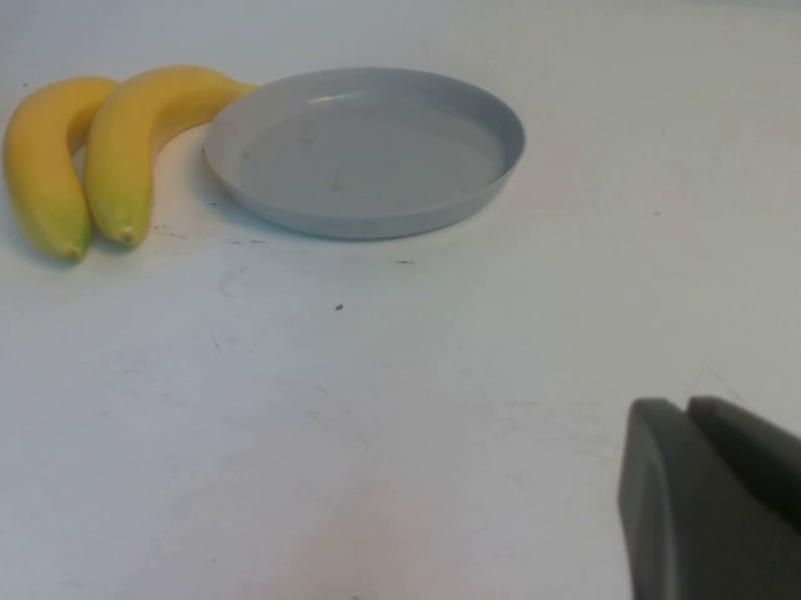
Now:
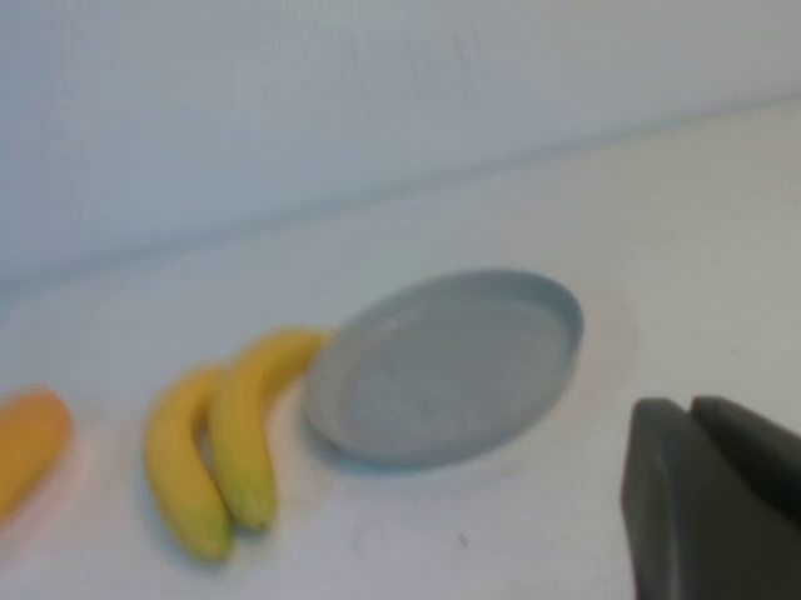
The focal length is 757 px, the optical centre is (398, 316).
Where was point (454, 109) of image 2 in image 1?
out of view
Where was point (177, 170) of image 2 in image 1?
out of view
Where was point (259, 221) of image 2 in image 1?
out of view
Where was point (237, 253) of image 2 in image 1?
out of view
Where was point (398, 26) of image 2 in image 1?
out of view
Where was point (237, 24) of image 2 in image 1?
out of view
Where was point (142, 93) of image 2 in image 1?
out of view
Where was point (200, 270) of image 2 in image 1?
out of view
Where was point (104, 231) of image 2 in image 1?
out of view
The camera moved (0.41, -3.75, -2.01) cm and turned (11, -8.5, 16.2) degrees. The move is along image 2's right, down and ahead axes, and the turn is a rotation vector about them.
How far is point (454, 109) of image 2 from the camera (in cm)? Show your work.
Match in image 1: out of view, so can't triangulate
Depth by eye ≈ 61.9 cm
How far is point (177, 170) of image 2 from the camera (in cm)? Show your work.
Match in image 1: out of view, so can't triangulate
Depth by eye ≈ 62.7 cm
